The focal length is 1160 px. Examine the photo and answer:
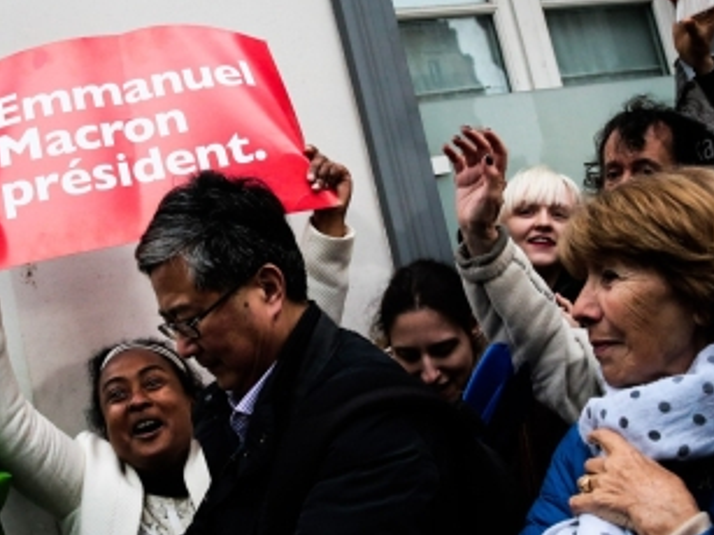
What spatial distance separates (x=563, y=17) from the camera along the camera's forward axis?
16.4ft

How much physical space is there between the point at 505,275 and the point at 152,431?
3.34 ft

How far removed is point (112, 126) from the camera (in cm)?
328

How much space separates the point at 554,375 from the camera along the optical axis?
278 cm

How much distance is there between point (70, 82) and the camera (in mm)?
3315

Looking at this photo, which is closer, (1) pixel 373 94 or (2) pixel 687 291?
(2) pixel 687 291

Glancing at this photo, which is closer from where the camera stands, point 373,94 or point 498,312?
point 498,312

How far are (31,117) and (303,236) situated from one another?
0.96m

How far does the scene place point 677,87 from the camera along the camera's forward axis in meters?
3.70

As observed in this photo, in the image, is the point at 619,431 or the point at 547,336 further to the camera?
the point at 547,336

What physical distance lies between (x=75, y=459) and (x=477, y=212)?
1.26 meters

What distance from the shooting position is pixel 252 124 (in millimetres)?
3384

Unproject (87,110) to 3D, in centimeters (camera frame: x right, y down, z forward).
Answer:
(-78, -45, 329)

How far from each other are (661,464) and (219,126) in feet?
5.96

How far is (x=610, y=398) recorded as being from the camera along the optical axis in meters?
2.01

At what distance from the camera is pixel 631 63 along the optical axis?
5098mm

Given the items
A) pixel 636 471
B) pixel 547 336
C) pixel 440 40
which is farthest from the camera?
pixel 440 40

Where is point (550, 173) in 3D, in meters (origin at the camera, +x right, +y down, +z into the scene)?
(0.61, -0.30, 3.78)

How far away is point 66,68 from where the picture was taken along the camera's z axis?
10.9 ft

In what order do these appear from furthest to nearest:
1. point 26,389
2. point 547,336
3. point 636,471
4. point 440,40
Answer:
1. point 440,40
2. point 26,389
3. point 547,336
4. point 636,471

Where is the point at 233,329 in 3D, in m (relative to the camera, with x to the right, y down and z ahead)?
(-0.23, 0.12, 2.17)

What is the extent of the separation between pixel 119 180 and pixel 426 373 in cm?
101

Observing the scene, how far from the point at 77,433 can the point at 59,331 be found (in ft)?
1.04
